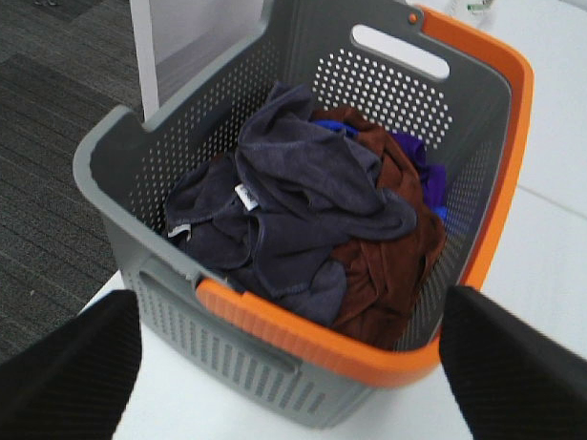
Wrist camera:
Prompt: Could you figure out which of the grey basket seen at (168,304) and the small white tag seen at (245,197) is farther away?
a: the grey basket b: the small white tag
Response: b: the small white tag

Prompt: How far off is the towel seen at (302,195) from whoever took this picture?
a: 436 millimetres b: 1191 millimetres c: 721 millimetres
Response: a: 436 millimetres

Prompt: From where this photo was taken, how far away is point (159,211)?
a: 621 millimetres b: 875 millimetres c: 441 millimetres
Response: c: 441 millimetres

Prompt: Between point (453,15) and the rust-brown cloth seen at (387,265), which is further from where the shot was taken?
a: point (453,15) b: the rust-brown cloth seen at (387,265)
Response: a: point (453,15)

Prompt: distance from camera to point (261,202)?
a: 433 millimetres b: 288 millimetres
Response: a: 433 millimetres

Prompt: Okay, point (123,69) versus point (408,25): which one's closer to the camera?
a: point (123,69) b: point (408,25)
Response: b: point (408,25)

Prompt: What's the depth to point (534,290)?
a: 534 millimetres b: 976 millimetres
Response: a: 534 millimetres

